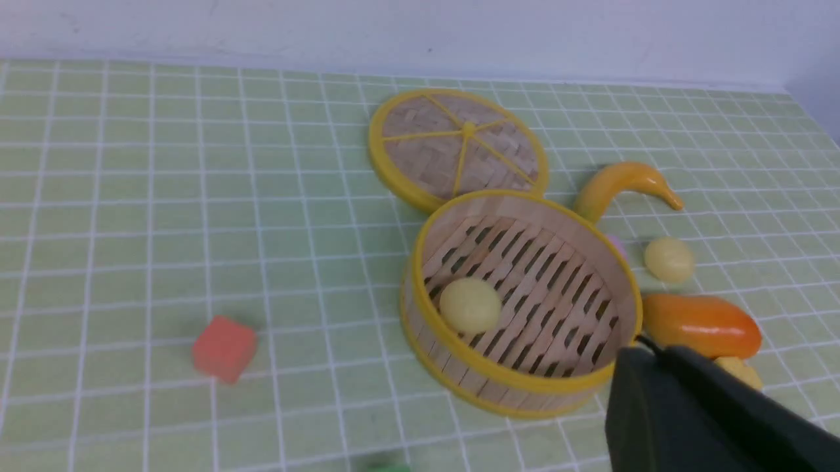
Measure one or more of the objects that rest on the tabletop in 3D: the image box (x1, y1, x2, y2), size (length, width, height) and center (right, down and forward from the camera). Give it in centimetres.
1. red block: [192, 316, 257, 384]; [4.0, 3.8, 3.7]; [-15.7, 9.6, 48.2] cm

